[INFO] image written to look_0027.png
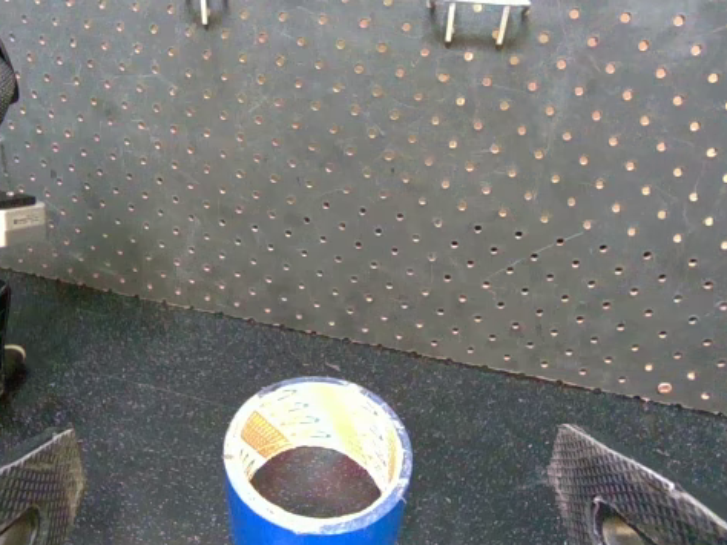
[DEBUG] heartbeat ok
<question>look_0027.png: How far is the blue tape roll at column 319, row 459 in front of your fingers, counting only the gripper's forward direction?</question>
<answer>5.3 in</answer>
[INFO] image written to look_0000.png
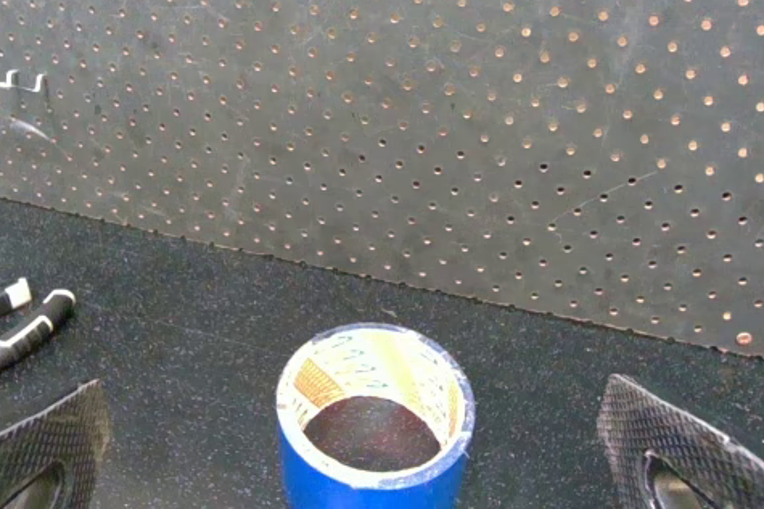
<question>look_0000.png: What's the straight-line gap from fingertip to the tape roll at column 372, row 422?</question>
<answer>7.8 in</answer>
